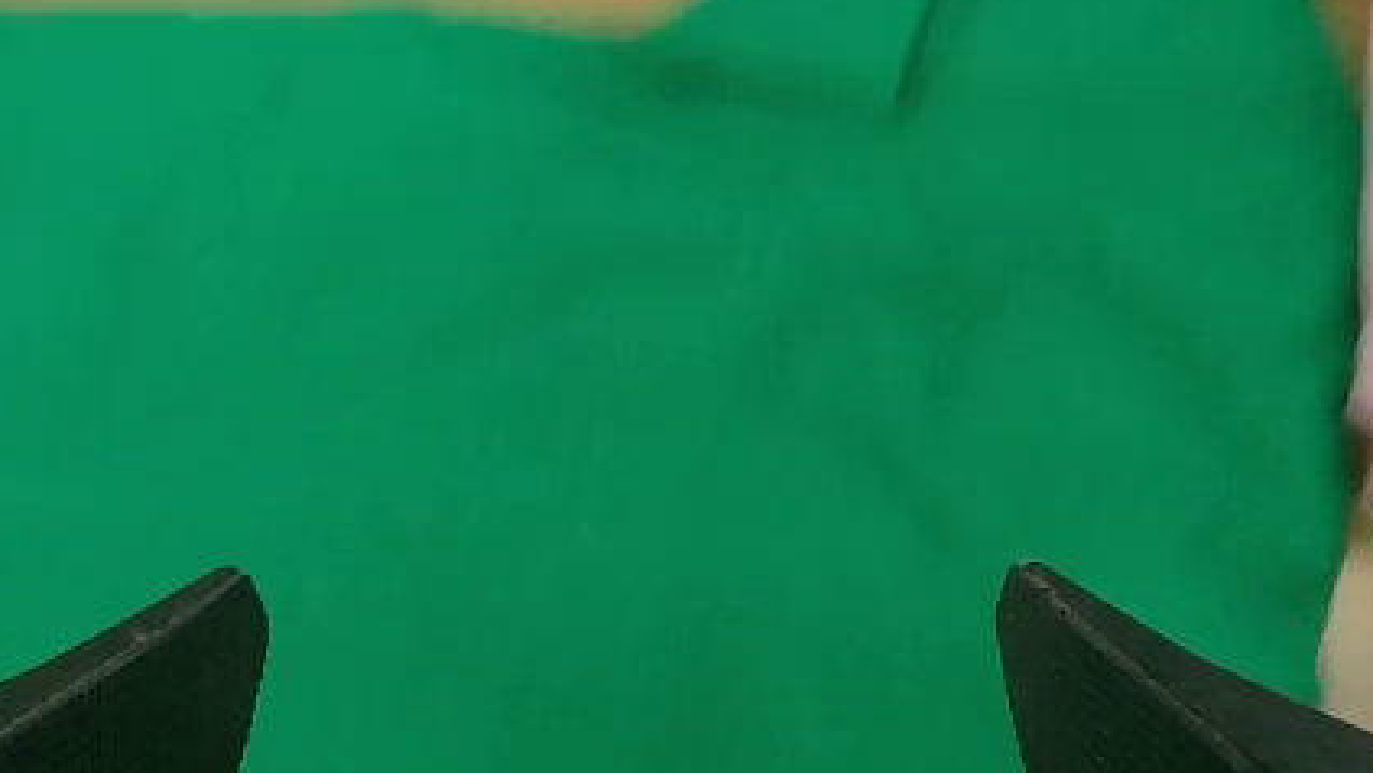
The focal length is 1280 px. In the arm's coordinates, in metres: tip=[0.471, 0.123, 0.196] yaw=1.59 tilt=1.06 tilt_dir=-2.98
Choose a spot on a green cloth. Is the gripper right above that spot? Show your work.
Green cloth: at (624, 394)
Where the gripper would land: (820, 617)
Gap right in the picture ≈ -0.050 m
Gap up in the picture ≈ 0.058 m
Picture right, in the arm's axes = (cos(yaw), sin(yaw)) = (cos(1.59), sin(1.59)) = (-0.019, 1.000)
Picture up, in the arm's axes = (-sin(yaw), cos(yaw)) = (-1.000, -0.019)
Move = gap right × picture right + gap up × picture up = -0.050 × (-0.019, 1.000) + 0.058 × (-1.000, -0.019) = (-0.057, -0.051) m
Goal = tip + move = (0.471, 0.123) + (-0.057, -0.051) = (0.414, 0.072) m
Distance to move = √((-0.057)² + (-0.051)²) = 0.076 m
Lined up (within 0.02 m)? 0.076 ≥ 0.02, so no
